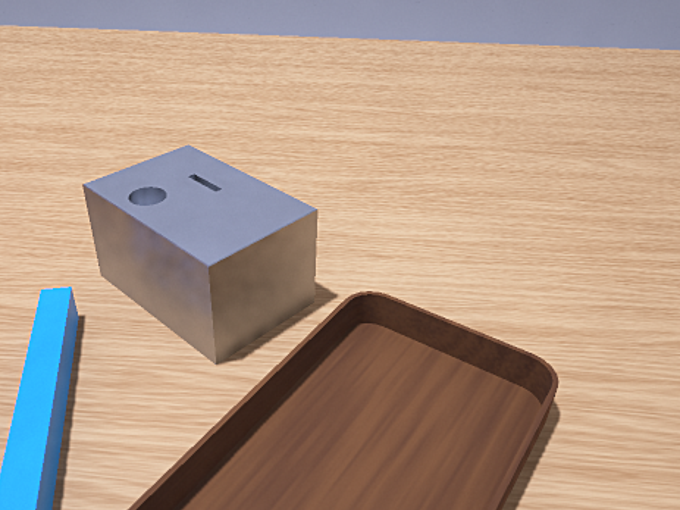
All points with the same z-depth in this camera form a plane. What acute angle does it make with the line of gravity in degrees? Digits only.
34
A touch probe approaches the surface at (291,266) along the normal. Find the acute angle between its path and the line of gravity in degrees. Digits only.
90
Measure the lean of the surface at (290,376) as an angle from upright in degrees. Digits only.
1
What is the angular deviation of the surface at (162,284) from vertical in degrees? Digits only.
0
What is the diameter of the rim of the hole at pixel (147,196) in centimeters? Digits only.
2.0
